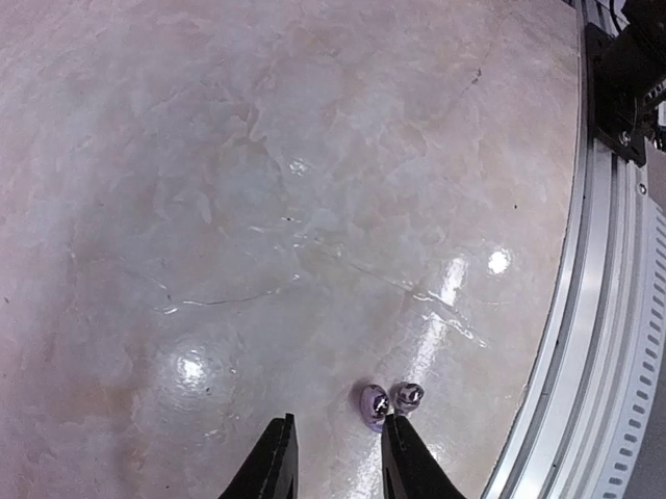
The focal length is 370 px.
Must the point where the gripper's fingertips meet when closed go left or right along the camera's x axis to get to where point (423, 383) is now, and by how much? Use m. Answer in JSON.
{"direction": "right", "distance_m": 0.045}

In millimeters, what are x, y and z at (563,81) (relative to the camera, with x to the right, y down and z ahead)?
(209, -154, 265)

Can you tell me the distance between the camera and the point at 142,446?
15.1cm

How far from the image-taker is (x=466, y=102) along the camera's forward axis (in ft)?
0.774

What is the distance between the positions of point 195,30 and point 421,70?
0.172 meters

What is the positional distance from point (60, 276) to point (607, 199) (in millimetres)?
378

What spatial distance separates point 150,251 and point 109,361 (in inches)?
2.49

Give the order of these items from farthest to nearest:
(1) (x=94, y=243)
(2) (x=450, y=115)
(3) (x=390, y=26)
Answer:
(3) (x=390, y=26)
(2) (x=450, y=115)
(1) (x=94, y=243)

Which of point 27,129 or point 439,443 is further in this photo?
point 27,129

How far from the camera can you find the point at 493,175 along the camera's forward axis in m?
0.220

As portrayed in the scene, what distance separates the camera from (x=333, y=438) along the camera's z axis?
16.5 cm

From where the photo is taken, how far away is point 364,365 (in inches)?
6.98

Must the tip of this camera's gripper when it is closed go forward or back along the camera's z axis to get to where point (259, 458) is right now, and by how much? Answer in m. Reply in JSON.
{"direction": "back", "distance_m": 0.022}

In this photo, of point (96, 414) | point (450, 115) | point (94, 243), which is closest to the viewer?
point (96, 414)

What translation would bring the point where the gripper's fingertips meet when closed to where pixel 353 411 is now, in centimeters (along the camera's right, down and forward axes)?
(0.8, 2.9, 7.6)

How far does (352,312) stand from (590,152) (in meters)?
0.237

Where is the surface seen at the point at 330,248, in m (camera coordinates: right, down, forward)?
(-0.002, -0.001, 0.193)

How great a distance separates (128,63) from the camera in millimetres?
214

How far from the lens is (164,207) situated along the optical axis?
188mm

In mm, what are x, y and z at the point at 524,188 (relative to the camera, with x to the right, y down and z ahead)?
(127, -41, 221)

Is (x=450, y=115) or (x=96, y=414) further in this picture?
(x=450, y=115)

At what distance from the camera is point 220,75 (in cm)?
21.8

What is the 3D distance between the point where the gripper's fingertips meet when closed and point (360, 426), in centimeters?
8.3

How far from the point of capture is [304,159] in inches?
8.11

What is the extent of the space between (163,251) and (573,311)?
0.248 m

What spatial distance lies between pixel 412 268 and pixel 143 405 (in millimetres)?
159
